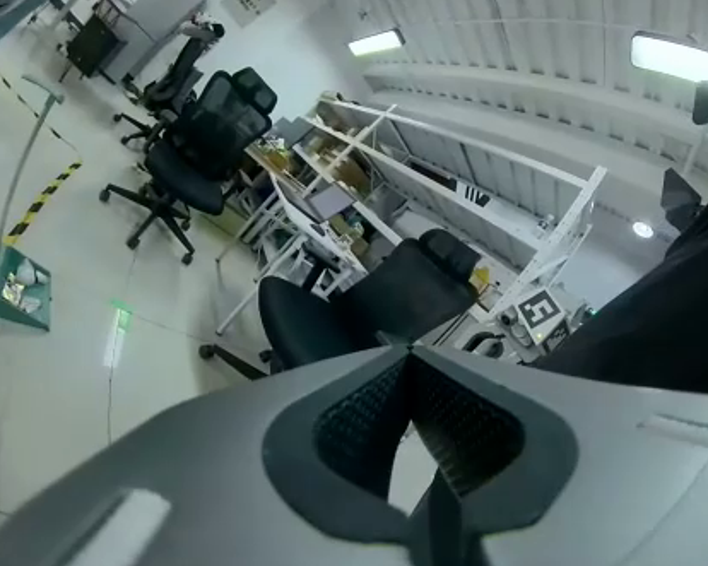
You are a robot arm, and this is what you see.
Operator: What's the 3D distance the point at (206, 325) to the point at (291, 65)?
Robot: It's about 3.73 metres.
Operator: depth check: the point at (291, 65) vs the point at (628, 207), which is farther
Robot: I'd go with the point at (291, 65).
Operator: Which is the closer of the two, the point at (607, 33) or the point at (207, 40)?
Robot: The point at (607, 33) is in front.
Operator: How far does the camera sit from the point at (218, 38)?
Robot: 1.54 metres from the camera.
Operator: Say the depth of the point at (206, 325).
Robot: Somewhere near 1.39 metres.
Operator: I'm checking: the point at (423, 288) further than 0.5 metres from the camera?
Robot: Yes
